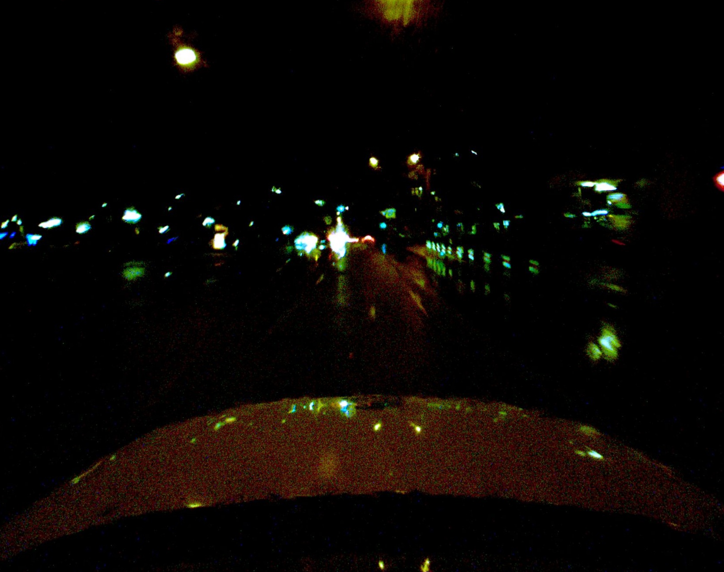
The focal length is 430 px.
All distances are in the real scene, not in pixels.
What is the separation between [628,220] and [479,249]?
5487 mm

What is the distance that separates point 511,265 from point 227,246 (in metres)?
39.9

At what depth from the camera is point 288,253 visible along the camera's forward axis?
219 feet

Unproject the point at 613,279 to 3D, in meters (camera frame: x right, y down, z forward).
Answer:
(5.23, -0.14, 8.91)

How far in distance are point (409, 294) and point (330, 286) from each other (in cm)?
263

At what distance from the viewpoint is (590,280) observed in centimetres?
899

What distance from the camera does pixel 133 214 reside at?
100ft

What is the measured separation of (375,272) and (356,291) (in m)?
4.61

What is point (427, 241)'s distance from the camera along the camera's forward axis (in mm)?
30709

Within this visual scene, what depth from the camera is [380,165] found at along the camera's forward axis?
55.7m

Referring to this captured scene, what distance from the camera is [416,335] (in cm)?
596

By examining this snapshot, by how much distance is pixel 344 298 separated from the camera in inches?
360

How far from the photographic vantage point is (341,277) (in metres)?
13.2

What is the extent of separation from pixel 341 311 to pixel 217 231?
42591 mm

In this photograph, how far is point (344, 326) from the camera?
6612 mm

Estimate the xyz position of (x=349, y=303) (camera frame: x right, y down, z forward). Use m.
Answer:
(-0.24, 0.32, 8.42)

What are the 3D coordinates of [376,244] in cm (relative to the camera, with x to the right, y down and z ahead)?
(203, -551, 5769)
